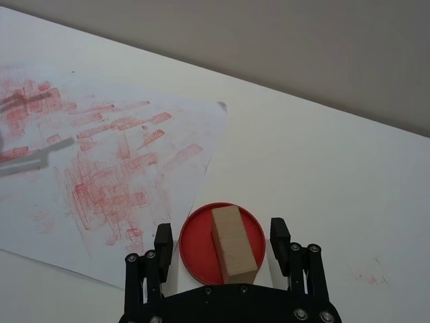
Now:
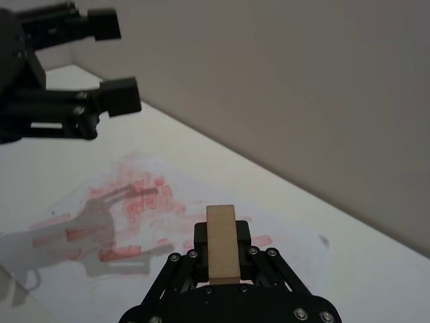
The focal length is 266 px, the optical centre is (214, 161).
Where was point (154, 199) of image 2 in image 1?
[39, 103]
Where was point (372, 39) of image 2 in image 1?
out of view
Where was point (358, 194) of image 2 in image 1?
[249, 56]
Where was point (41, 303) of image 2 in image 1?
out of view
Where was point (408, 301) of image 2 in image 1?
[296, 136]
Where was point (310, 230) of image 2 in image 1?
[209, 100]
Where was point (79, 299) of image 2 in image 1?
out of view
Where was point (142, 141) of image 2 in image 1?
[18, 51]
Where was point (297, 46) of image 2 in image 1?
out of view
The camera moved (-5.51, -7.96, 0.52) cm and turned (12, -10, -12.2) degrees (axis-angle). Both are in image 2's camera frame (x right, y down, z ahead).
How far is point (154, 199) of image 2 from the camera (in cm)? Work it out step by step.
In image 1: (39, 103)
Lens distortion: small
With the camera's turn undone = (39, 103) rotated by (-12, 10, 12.2) degrees = (112, 135)
Disparity in y = 135 - 199 = -64 px
Pixels from centre = 135 - 161 = -26 px
Depth = (focal length * move down - pixels from centre * move ahead) / disparity = (266 * (-7.96) - (-26) * 0.52) / (-64) = (-2117.36 - (-13.52)) / (-64) = -2103.84 / (-64) = 32.9 cm
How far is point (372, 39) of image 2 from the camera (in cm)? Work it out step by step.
In image 1: out of view, so can't triangulate
Estimated depth: about 22.2 cm
